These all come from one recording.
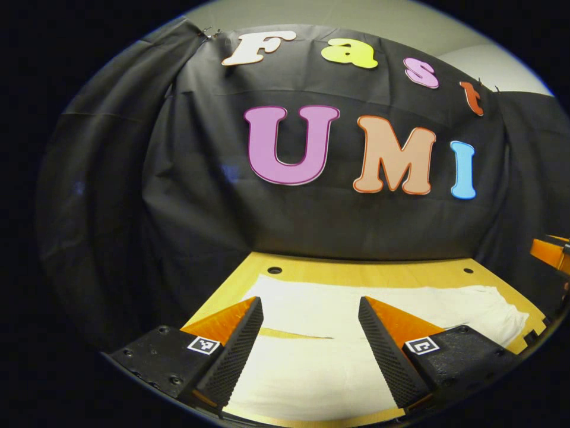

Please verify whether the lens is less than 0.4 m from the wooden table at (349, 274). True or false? False
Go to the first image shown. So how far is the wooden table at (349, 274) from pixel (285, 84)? 0.810 m
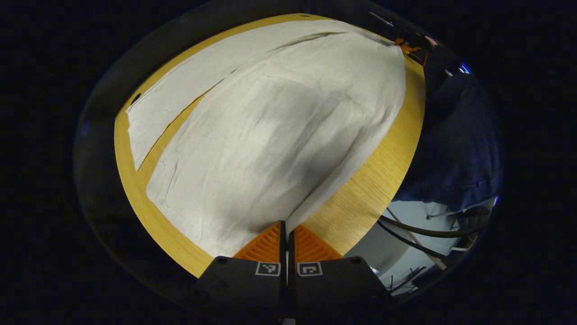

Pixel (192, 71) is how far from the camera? 0.181 m
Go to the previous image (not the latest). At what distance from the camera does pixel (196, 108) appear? 0.597 m
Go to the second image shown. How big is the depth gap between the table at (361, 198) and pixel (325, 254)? 0.064 m
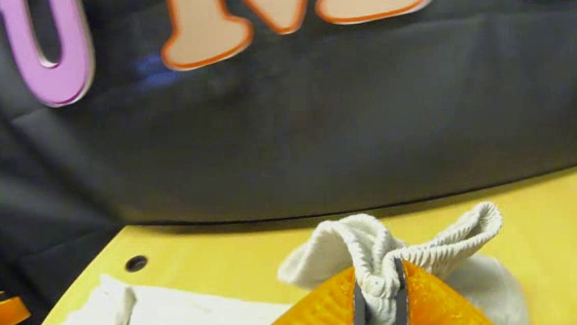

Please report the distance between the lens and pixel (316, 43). 0.416 m
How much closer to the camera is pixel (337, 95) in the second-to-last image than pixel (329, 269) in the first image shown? 0.481 m
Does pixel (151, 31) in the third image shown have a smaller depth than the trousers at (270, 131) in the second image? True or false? False
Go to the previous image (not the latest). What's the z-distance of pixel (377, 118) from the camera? 0.162 m
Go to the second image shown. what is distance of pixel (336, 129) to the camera 0.160 m
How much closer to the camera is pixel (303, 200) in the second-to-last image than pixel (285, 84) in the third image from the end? 0.386 m
